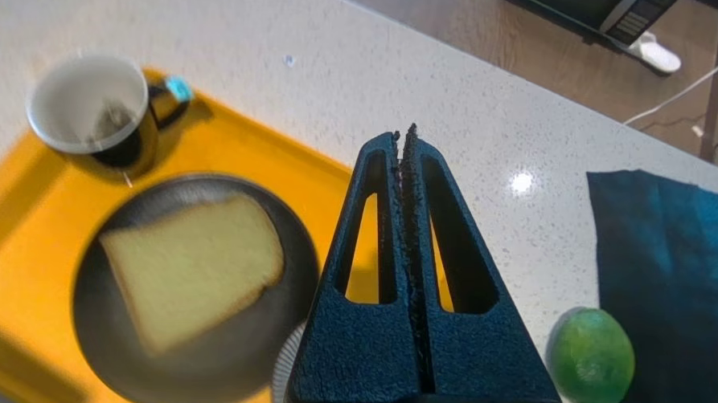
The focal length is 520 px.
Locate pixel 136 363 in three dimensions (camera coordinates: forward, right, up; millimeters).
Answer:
(412, -178, -129)

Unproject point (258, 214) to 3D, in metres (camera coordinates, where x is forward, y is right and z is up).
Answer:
(0.452, -0.088, -0.012)

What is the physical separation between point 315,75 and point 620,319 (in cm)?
38.7

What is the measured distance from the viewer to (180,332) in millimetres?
413

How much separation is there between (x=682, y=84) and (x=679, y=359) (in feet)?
5.149

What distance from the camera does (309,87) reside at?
53.5 cm

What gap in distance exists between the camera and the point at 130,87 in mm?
423

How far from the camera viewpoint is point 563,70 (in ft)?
5.457

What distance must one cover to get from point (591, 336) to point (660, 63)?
1641mm

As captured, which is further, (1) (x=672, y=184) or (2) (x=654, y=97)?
(2) (x=654, y=97)

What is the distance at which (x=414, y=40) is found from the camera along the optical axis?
57.3cm

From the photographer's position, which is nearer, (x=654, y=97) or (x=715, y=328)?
(x=715, y=328)

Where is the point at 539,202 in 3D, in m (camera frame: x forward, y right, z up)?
(0.529, 0.184, -0.001)

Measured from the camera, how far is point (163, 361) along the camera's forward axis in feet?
1.368

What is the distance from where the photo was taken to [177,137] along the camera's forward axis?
493 millimetres

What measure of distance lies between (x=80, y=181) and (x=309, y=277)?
0.227m

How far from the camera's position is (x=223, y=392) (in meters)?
0.415

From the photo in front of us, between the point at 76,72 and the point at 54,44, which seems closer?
the point at 76,72

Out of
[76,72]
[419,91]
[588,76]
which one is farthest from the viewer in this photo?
[588,76]

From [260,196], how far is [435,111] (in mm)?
210

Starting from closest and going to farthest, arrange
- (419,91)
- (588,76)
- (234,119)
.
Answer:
1. (234,119)
2. (419,91)
3. (588,76)

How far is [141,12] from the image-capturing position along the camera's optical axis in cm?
53.5

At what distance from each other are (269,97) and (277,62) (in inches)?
1.73
